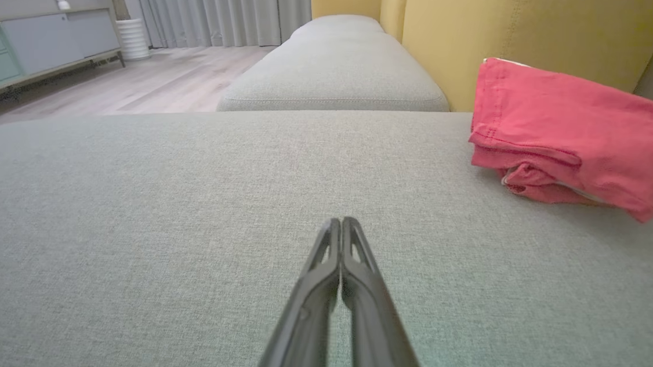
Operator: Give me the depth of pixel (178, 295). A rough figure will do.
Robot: Approx. 0.18 m.
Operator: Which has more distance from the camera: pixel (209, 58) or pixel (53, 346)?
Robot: Pixel (209, 58).
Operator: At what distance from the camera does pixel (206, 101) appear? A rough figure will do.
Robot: Approx. 1.81 m.
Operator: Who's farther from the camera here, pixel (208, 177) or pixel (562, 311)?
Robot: Pixel (208, 177).
